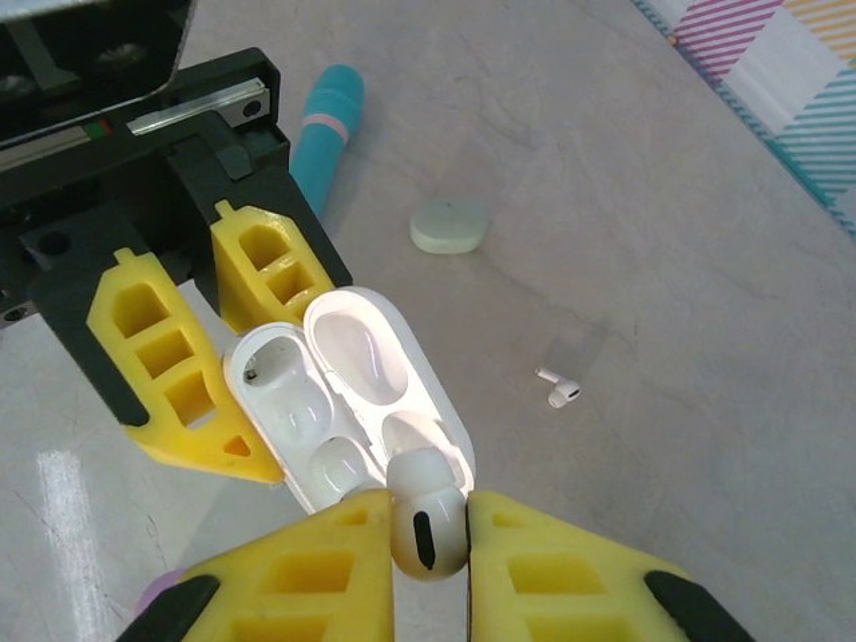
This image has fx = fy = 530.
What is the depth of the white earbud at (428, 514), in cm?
8.6
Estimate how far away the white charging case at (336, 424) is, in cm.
12.2
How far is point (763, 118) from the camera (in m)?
0.545
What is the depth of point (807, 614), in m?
0.327
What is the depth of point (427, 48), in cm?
52.0
